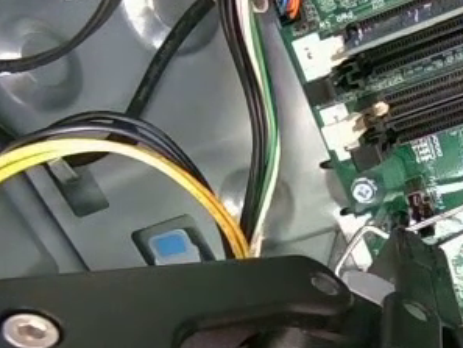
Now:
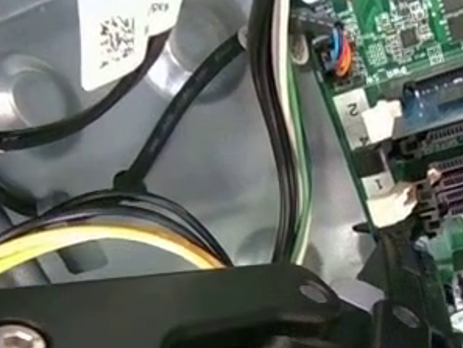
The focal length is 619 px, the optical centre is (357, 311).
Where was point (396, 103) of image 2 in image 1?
[339, 37]
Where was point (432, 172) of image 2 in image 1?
[381, 105]
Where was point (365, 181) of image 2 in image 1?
[322, 113]
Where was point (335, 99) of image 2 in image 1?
[294, 43]
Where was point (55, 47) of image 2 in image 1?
[53, 9]
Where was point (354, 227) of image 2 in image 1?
[321, 164]
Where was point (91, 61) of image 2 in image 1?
out of view
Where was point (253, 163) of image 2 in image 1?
[230, 107]
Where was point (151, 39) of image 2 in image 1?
out of view
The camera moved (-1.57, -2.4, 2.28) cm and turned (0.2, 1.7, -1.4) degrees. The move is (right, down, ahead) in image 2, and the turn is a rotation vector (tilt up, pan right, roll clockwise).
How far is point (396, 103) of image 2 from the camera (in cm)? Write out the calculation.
Same point in image 1: (339, 37)
Lens distortion: small
Corrected for the turn = (339, 37) rotated by (-0.2, -1.7, 1.4) degrees = (327, 39)
Shift in x = 327 - 396 = -69 px
Pixels from centre = 327 - 357 = -30 px
Depth = (focal length * move right - pixels from centre * move ahead) / shift = (619 * (-1.57) - (-30) * 2.28) / (-69) = (-971.83 - (-68.4)) / (-69) = -903.43 / (-69) = 13.1 cm
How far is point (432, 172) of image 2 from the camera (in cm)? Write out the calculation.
Same point in image 1: (381, 105)
Lens distortion: small
Corrected for the turn = (381, 105) rotated by (-0.2, -1.7, 1.4) degrees = (368, 108)
Shift in x = 368 - 432 = -64 px
Pixels from centre = 368 - 357 = 11 px
Depth = (focal length * move right - pixels from centre * move ahead) / shift = (619 * (-1.57) - 11 * 2.28) / (-64) = (-971.83 - 25.08) / (-64) = -996.91 / (-64) = 15.6 cm
